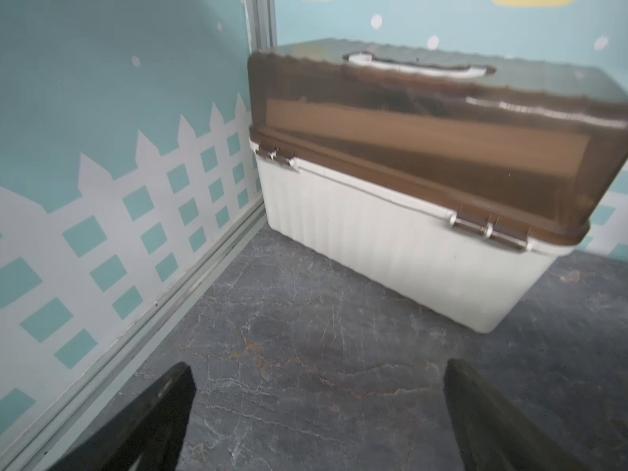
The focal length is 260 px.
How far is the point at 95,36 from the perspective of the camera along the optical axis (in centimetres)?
22.5

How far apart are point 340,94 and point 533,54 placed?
0.287m

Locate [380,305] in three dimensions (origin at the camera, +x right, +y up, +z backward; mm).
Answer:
(77, -76, -306)

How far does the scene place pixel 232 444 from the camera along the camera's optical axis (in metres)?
0.213

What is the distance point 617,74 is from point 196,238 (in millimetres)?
576

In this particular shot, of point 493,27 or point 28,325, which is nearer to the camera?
point 28,325

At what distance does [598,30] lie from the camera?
0.288 meters

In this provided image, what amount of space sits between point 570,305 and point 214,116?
0.510m

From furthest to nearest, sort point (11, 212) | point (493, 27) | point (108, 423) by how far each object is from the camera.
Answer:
point (493, 27) → point (11, 212) → point (108, 423)

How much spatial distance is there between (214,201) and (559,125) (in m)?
0.403

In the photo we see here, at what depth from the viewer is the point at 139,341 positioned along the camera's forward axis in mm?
305

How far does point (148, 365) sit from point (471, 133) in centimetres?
33.6

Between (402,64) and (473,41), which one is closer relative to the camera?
(402,64)

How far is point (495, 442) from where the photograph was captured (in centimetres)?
7.0

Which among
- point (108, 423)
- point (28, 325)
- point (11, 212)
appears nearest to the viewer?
point (108, 423)

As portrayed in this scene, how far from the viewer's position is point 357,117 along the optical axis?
226 mm

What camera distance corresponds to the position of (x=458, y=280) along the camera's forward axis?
0.247 m

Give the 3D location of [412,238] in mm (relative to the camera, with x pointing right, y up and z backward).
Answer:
(94, -2, -249)

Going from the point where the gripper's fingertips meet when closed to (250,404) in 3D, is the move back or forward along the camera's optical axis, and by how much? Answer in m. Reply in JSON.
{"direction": "forward", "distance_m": 0.137}

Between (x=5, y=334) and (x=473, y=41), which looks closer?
(x=5, y=334)

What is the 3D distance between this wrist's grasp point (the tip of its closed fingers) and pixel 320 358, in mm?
179

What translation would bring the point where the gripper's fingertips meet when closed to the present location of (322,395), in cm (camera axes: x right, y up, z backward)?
(0.6, -8.6, -14.2)

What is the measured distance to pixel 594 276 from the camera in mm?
343

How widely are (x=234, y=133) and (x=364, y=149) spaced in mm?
267

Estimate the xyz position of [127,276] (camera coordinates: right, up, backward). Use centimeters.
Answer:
(-21.7, -4.5, -31.1)

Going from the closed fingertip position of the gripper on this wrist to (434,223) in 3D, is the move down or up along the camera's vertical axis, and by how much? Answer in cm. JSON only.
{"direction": "up", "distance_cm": 5.8}

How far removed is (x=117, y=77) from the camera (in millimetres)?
248
